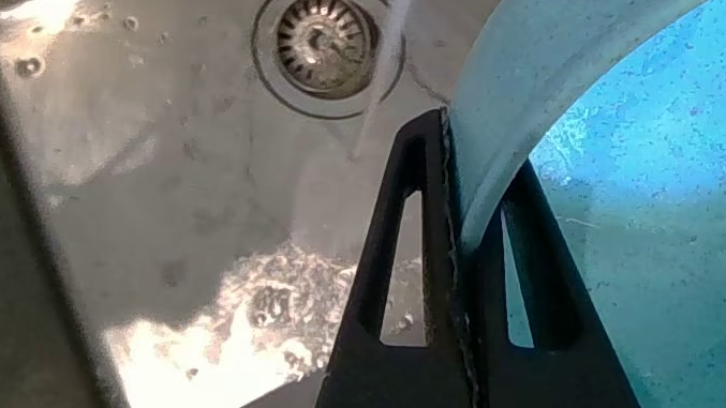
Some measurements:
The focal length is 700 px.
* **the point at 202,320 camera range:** 48.2 centimeters.
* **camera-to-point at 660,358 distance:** 15.6 centimeters.
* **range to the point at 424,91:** 53.6 centimeters.
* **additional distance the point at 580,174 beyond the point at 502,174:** 6.4 centimeters.
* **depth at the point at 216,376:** 48.0 centimeters.
